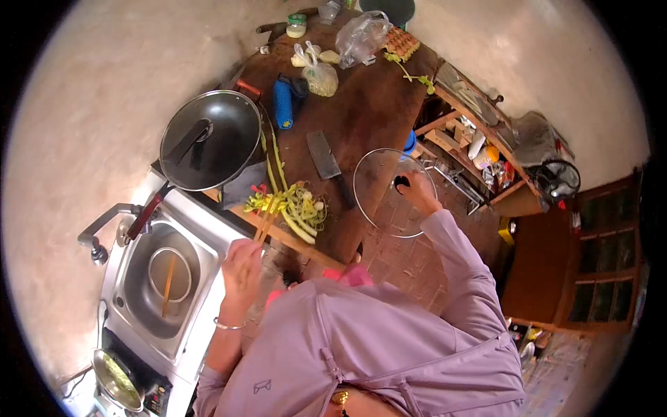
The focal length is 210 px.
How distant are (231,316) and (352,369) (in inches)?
8.26

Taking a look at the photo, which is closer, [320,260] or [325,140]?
[320,260]

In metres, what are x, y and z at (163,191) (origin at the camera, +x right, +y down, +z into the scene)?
(-0.465, -0.056, 0.458)

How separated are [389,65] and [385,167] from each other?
0.584 metres

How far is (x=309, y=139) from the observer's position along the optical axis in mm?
671

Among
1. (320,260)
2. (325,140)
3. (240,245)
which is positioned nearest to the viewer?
(240,245)

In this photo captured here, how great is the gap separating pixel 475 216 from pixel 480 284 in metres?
1.827

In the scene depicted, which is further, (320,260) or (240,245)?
(320,260)

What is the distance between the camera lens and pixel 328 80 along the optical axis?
0.669m

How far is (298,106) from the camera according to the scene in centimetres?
68.6

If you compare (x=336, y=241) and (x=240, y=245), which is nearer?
(x=240, y=245)

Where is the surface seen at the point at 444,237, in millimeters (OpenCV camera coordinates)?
(219, 50, 369)

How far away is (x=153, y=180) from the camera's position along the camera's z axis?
524 millimetres

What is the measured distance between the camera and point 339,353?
22.0cm

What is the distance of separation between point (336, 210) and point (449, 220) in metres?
0.351

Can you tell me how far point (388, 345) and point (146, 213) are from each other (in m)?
0.640

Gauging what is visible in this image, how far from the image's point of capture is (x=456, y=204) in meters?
1.667

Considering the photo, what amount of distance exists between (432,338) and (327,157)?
57.9 cm

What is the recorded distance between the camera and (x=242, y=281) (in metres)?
0.276

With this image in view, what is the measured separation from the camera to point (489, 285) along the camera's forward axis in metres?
0.255

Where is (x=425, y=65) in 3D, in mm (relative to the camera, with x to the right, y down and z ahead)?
(542, -836, 922)

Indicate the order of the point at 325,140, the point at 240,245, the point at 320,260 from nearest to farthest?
the point at 240,245, the point at 320,260, the point at 325,140

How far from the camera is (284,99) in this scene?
625mm
